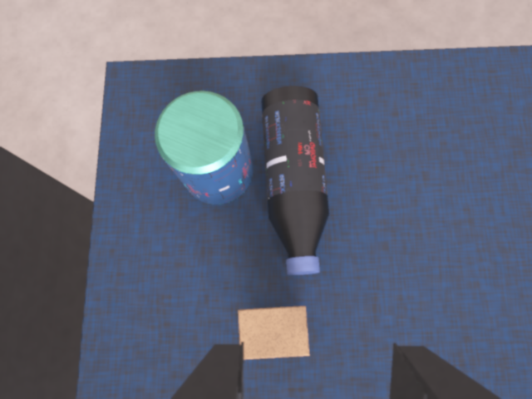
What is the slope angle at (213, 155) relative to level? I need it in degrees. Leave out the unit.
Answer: 0
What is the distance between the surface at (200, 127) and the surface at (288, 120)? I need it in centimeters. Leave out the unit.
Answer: 9.3
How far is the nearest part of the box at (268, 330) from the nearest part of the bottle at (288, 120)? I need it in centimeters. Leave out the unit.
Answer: 3.2
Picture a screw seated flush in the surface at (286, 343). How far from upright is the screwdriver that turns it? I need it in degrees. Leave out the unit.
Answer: 0
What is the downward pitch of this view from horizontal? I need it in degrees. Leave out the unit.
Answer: 75
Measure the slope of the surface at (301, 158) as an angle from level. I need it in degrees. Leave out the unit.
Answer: 12
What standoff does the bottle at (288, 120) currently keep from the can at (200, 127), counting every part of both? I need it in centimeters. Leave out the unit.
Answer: 1.3
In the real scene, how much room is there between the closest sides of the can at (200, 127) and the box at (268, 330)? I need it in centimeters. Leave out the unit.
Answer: 11.2
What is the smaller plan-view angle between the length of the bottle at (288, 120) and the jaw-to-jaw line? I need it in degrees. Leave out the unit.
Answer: 86
